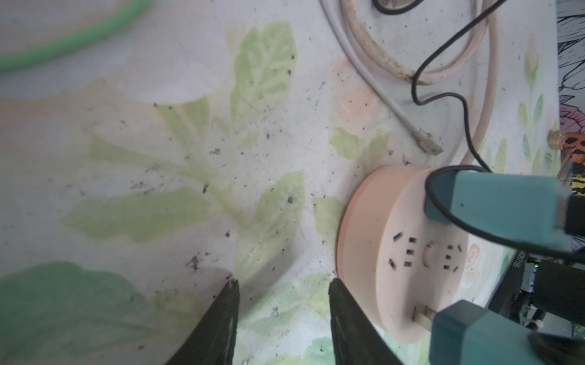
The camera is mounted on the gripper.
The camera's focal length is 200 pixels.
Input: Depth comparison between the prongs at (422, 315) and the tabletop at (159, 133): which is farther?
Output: prongs
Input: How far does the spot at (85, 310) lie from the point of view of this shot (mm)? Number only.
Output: 73
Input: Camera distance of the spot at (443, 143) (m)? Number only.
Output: 0.179
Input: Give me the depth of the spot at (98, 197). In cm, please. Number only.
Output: 7.3
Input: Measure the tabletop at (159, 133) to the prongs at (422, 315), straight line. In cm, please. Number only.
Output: 16.1
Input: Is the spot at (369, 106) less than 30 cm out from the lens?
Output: yes
